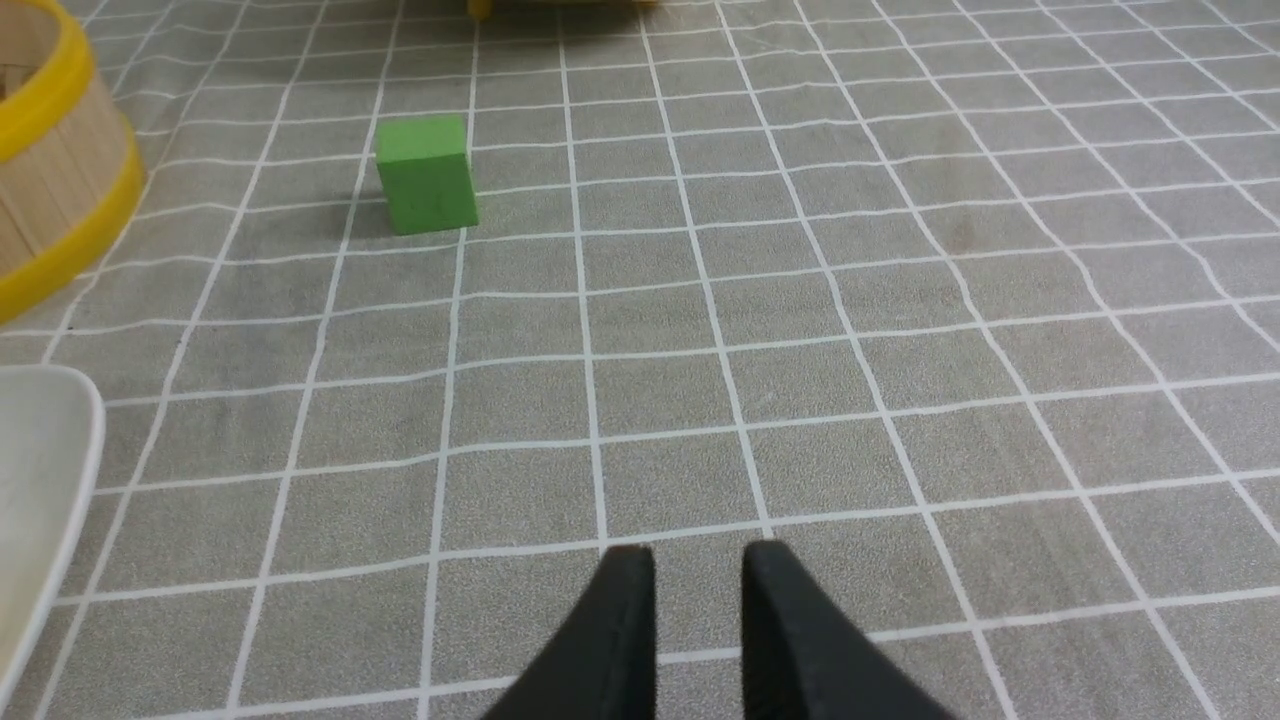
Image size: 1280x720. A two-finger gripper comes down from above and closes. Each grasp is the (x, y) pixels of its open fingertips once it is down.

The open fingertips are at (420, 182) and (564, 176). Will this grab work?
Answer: No

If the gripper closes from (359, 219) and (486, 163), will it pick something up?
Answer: Yes

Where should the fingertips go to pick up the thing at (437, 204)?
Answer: [[362, 202], [499, 185]]

